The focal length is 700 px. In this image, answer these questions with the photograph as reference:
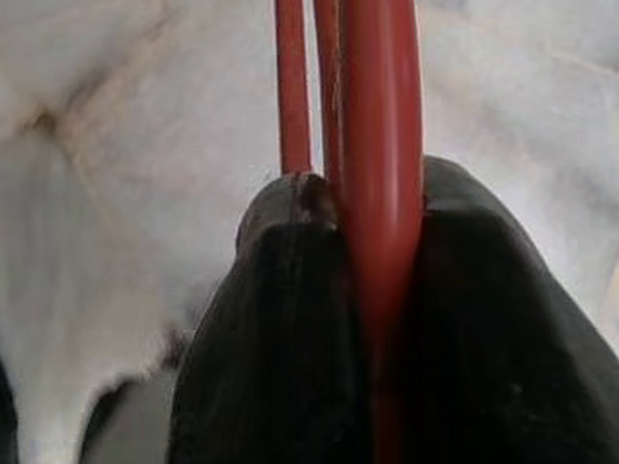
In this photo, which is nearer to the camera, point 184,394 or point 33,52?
point 184,394

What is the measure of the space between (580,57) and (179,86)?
0.38 meters

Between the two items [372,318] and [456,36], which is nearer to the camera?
[372,318]

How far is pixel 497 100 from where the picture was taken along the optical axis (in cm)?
66.6

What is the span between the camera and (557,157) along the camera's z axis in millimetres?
670

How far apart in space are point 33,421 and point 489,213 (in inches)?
25.95

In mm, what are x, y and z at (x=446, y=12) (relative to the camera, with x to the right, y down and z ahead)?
(128, -207, 661)

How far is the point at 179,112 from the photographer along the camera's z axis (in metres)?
0.64

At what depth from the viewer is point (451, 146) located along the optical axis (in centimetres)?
66.5

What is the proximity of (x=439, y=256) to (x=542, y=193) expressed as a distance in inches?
24.96

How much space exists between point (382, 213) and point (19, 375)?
651 millimetres

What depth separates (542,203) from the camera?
671mm

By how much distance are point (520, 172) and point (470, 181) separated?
60.9cm

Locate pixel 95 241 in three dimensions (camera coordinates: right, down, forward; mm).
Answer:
(-201, 9, 643)

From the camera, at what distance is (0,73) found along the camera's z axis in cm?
63.7

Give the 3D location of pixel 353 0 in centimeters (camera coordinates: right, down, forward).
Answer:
(0.5, -2.5, 7.5)

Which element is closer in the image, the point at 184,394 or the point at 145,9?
the point at 184,394

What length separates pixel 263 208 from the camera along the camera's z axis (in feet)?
0.26

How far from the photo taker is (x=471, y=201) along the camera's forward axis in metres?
0.08

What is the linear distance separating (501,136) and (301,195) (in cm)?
62.0

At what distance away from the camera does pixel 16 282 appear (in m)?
0.64
